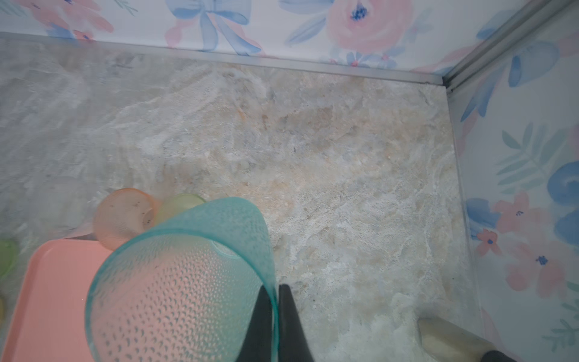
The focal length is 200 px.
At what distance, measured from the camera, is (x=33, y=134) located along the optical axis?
1.153 ft

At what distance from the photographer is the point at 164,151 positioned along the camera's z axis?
1.175 feet

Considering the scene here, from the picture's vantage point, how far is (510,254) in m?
0.338

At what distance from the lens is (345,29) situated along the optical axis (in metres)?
0.367

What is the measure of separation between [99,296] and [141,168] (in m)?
0.310

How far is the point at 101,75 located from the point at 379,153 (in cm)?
53.8

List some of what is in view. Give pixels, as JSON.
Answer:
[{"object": "teal glass", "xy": [188, 282]}]

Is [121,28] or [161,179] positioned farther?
[121,28]

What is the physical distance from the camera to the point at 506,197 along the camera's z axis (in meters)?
0.348

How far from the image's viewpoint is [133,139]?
0.360 meters

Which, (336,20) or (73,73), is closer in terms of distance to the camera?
(336,20)

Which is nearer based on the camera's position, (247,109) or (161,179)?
(161,179)

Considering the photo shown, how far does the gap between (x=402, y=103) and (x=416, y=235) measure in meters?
0.240

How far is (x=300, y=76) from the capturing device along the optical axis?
40.7cm

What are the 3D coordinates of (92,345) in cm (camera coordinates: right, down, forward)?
(-7.4, 6.3, 8.3)

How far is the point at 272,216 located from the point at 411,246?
0.242m

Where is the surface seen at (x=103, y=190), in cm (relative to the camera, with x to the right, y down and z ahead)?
(-28.2, 1.6, 33.8)

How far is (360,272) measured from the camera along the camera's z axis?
1.093 feet
